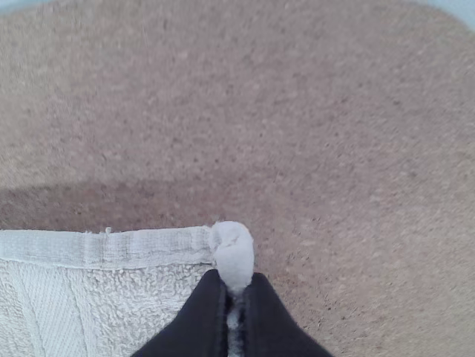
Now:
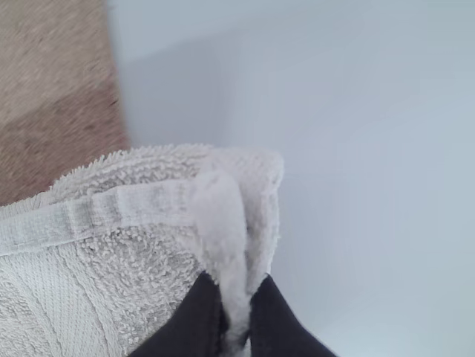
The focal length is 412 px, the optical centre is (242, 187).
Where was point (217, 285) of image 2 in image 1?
on the gripper
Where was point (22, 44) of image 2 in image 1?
out of view
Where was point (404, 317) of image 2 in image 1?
out of view
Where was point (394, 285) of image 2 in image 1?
out of view
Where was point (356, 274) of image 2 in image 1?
out of view
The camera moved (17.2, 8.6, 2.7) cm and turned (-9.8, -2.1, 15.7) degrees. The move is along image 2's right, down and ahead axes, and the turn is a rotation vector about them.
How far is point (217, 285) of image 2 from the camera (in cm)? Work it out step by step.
Match in image 1: it moves with the camera, so can't triangulate
Estimated depth ~ 8.4 cm
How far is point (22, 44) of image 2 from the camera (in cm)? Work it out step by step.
Match in image 1: out of view, so can't triangulate
Estimated depth ~ 10.4 cm
